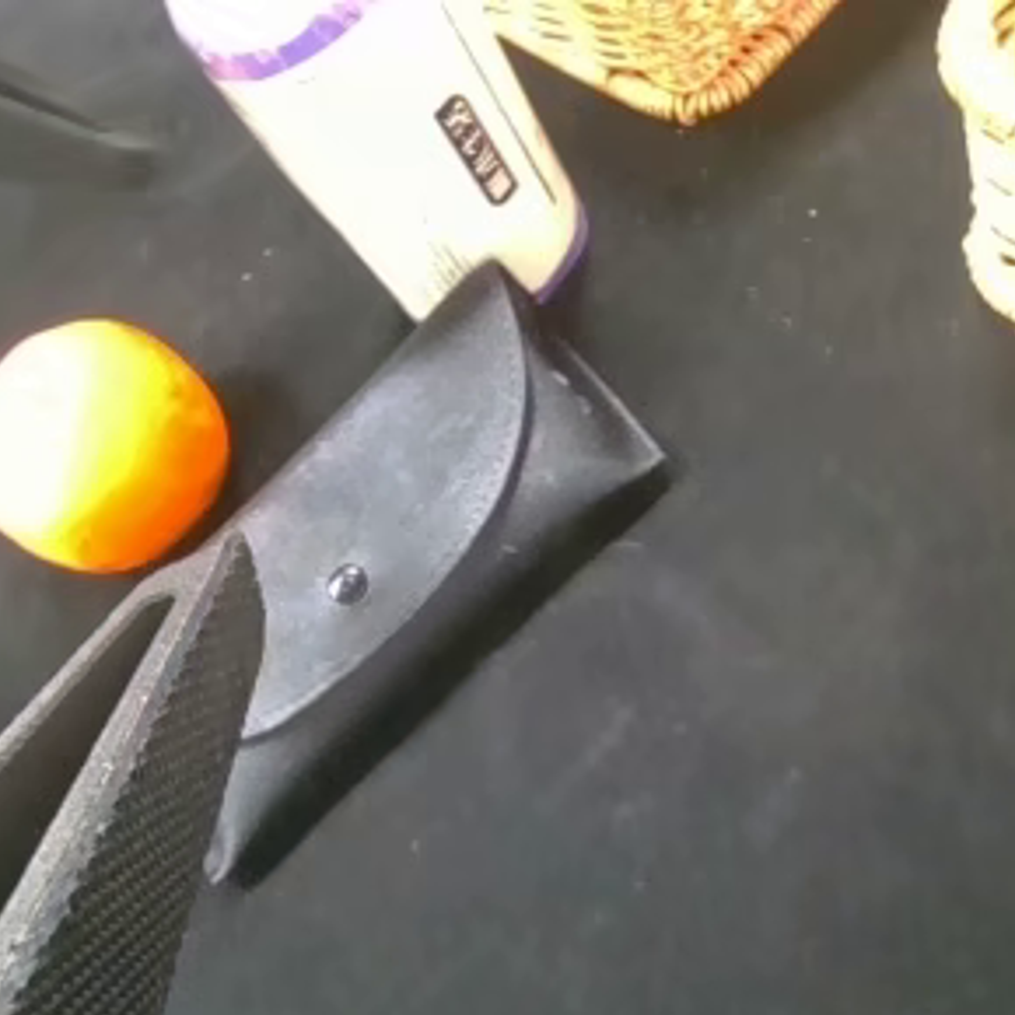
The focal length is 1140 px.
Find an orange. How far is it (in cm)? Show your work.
Pixel: (92, 425)
Edges: (5, 533), (181, 357)
Apparent size = √((181 − 5)² + (533 − 357)²) = 249 px
Physical size ≈ 7.2 cm
Distance = focal length × physical size ÷ apparent size = 1140 × 7.2 ÷ 249 = 33.0 cm
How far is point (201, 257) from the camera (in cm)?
40.4
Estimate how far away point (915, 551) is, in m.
0.26
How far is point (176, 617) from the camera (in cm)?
11.8
